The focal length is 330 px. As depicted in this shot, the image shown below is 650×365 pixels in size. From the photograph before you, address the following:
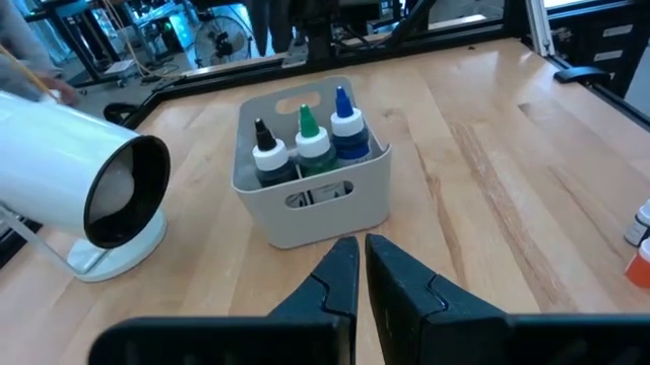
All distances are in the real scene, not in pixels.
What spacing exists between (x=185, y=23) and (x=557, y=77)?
3.954 m

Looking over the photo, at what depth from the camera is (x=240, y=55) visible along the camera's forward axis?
317.1 cm

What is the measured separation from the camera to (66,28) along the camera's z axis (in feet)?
10.803

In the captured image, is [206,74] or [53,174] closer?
[53,174]

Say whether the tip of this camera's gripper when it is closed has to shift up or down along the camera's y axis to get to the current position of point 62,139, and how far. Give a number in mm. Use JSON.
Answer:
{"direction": "up", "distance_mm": 57}

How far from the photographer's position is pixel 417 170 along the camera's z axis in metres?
0.362

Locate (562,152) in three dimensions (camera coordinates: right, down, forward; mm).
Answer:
(242, -36, 336)

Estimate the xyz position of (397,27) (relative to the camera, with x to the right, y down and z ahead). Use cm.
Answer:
(13.5, -30.7, 62.9)

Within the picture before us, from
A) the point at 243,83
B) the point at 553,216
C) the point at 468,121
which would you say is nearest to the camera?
the point at 553,216

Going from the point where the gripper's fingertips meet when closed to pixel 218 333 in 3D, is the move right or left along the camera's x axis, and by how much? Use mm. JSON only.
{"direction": "left", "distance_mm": 22}

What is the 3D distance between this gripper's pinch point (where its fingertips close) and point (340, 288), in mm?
41

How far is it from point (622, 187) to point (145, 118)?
2.437 ft

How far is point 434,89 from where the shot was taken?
0.504 meters

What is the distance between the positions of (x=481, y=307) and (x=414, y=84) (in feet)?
1.702

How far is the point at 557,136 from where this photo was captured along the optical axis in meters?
0.358

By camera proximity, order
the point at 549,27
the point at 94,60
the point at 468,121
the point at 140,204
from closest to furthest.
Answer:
the point at 140,204 → the point at 468,121 → the point at 549,27 → the point at 94,60

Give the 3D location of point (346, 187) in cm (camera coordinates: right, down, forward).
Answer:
(1.7, 0.0, 28.3)

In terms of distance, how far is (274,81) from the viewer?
66.8 centimetres

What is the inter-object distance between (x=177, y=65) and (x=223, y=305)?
372.2cm

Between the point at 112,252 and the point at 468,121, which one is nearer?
the point at 112,252

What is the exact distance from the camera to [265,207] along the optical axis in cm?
26.7

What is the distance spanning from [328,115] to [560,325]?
1.273ft

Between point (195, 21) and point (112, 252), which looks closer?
point (112, 252)

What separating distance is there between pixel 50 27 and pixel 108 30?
2.248ft

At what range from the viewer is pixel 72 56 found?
3636mm

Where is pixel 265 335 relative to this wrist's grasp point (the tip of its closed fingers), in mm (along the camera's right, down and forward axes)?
(-17, -3, -74)

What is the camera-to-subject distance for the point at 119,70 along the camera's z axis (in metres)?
3.436
